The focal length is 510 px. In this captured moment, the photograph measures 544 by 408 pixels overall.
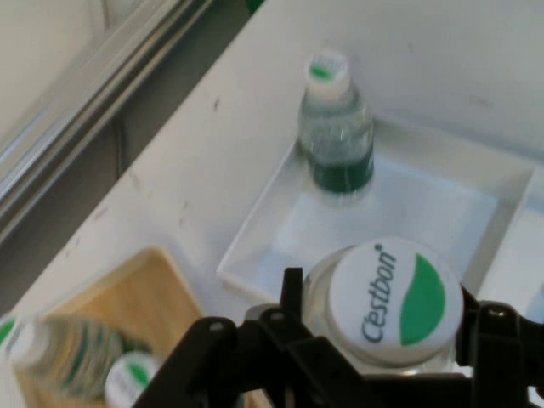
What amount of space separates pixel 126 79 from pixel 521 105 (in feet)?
1.652

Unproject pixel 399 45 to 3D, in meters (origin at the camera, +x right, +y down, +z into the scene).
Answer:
(0.143, -0.178, 0.583)

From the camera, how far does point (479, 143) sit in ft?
1.679

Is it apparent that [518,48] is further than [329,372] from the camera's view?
Yes

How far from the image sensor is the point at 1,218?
0.640m

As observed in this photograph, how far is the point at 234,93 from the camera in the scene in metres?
0.605

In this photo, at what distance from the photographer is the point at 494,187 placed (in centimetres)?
46.7

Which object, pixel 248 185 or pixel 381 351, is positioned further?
pixel 248 185

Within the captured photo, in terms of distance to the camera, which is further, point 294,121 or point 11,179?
point 11,179

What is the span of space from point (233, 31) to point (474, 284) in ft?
1.990

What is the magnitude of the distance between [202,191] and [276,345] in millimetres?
448

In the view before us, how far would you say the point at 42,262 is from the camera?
2.539ft

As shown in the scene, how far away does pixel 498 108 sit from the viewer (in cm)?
52.3

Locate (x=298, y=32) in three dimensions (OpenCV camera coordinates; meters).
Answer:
(0.032, -0.206, 0.623)

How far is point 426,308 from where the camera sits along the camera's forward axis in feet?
0.474

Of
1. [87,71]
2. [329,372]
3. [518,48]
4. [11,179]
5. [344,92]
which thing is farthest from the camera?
[87,71]

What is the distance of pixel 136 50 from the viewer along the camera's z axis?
2.358 feet

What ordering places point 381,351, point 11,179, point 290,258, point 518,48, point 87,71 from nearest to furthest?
point 381,351 → point 290,258 → point 518,48 → point 11,179 → point 87,71

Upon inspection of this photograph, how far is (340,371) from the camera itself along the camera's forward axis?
10.2 centimetres

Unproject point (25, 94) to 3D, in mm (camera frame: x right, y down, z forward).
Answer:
(-322, -142, 677)

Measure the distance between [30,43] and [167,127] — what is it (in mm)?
217

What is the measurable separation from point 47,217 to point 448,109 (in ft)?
1.831

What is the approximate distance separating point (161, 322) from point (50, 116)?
344 millimetres
